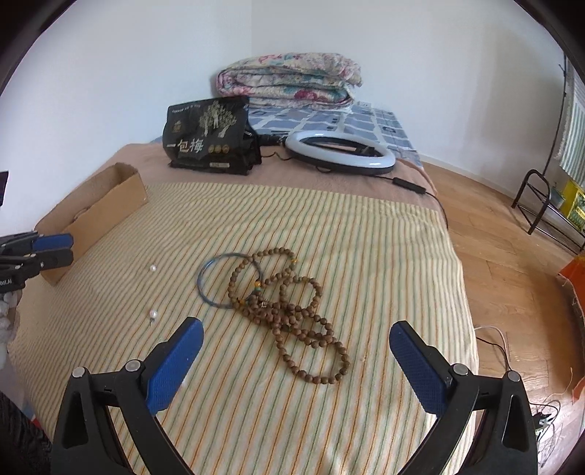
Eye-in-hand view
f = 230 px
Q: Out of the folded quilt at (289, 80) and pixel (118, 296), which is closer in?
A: Pixel (118, 296).
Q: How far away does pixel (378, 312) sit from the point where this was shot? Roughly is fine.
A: 20 cm.
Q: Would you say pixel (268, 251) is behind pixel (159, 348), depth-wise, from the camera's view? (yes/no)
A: Yes.
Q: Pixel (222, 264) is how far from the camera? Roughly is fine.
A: 24 cm.
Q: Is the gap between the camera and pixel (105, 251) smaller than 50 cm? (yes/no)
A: Yes.
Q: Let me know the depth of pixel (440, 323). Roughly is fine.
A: 19 cm.
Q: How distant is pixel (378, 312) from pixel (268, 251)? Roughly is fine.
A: 14 cm.
